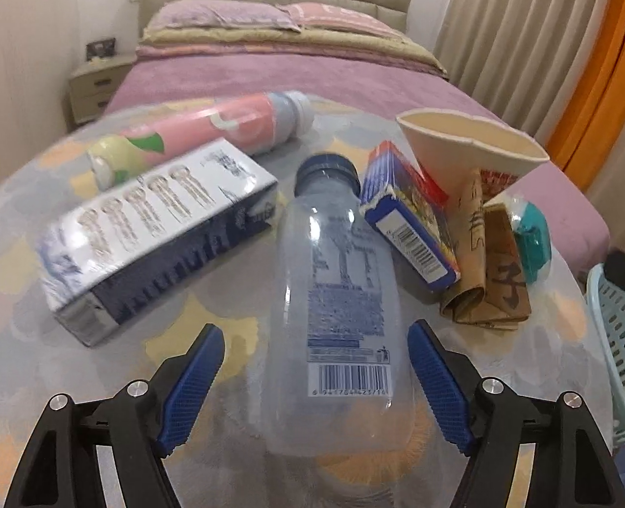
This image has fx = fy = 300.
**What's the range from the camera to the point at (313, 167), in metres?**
The point at (313, 167) sits about 0.159 metres away.

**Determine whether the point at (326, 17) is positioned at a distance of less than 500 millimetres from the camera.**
Nope.

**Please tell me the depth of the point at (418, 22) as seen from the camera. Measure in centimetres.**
That's 185.7 centimetres.

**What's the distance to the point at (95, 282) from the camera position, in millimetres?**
It's about 102 millimetres away.

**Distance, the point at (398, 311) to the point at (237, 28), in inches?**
About 58.8 inches.

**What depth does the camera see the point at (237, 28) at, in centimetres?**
Roughly 108.4 centimetres.

